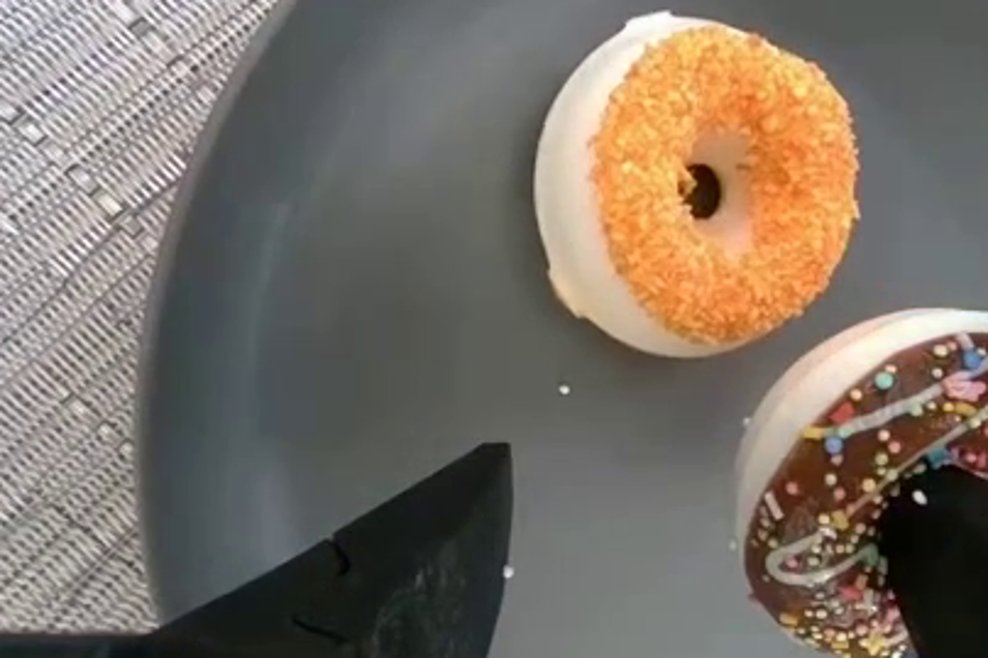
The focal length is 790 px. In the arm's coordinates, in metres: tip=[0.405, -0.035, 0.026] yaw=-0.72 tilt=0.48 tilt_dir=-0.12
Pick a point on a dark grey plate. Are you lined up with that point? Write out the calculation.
Dark grey plate: pixel (297, 280)
Going straight down, the gripper lands at: (669, 475)
Gap right in the picture ≈ -0.046 m
Gap up in the picture ≈ 0.027 m
Picture right, in the arm's axes = (cos(yaw), sin(yaw)) = (cos(-0.72), sin(-0.72)) = (0.752, -0.659)
Picture up, in the arm's axes = (-sin(yaw), cos(yaw)) = (0.659, 0.752)
Move = gap right × picture right + gap up × picture up = -0.046 × (0.752, -0.659) + 0.027 × (0.659, 0.752) = (-0.017, 0.051) m
New position = tip + move = (0.405, -0.035) + (-0.017, 0.051) = (0.388, 0.016) m
Length of the move = √((-0.017)² + 0.051²) = 0.054 m
Lined up (within 0.02 m)? 0.054 ≥ 0.02, so no
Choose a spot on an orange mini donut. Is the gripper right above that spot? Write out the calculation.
Orange mini donut: pixel (700, 182)
Going straight down, the gripper lands at: (669, 475)
Gap right in the picture ≈ 0.015 m
Gap up in the picture ≈ 0.042 m
Picture right, in the arm's axes = (cos(yaw), sin(yaw)) = (cos(-0.72), sin(-0.72)) = (0.752, -0.659)
Picture up, in the arm's axes = (-sin(yaw), cos(yaw)) = (0.659, 0.752)
Move = gap right × picture right + gap up × picture up = 0.015 × (0.752, -0.659) + 0.042 × (0.659, 0.752) = (0.039, 0.022) m
New position = tip + move = (0.405, -0.035) + (0.039, 0.022) = (0.444, -0.013) m
Length of the move = √(0.039² + 0.022²) = 0.045 m
Lined up (within 0.02 m)? 0.045 ≥ 0.02, so no
